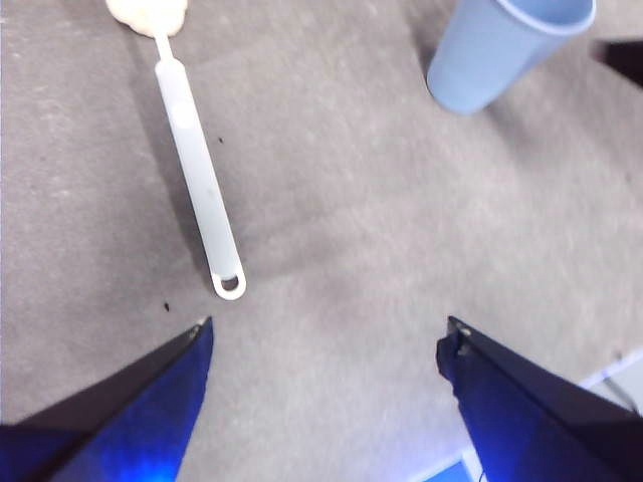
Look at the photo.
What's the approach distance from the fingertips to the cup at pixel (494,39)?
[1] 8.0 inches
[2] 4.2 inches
1
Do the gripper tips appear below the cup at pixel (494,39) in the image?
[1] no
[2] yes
2
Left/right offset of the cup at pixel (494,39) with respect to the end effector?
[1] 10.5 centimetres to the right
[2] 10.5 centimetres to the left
1
